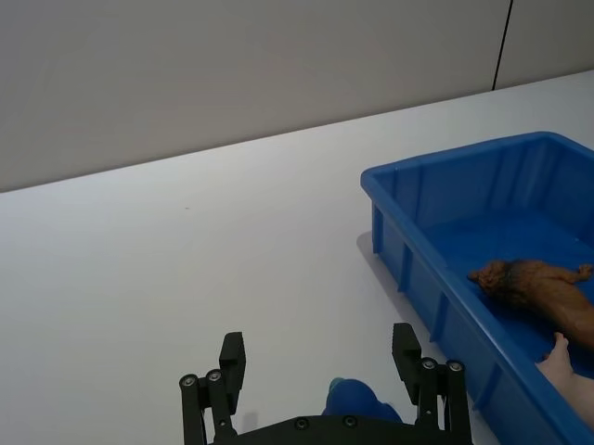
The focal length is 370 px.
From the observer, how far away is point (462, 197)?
31.3cm

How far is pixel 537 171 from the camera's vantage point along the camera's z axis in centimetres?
31.6

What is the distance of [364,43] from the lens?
0.49 m

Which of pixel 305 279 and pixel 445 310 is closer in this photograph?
pixel 445 310

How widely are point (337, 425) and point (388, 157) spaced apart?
35.7 cm

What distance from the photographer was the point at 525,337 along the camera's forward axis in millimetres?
230

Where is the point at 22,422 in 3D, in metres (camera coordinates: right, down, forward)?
(-0.165, 0.123, 0.218)

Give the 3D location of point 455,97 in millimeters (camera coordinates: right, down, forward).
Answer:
(251, -191, 582)

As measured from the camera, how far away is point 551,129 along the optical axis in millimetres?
465

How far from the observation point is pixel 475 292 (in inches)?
10.34

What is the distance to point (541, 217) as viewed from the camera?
32.3cm

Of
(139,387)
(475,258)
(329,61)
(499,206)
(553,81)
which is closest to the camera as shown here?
(139,387)

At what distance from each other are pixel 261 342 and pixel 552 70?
26.00 inches

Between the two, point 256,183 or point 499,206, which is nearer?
point 499,206

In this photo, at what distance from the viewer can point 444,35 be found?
518 millimetres

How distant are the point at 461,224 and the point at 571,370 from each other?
0.520 ft

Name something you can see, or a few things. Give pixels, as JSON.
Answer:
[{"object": "blue doll", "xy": [358, 402]}]

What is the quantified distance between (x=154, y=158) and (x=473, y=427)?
1.512 ft
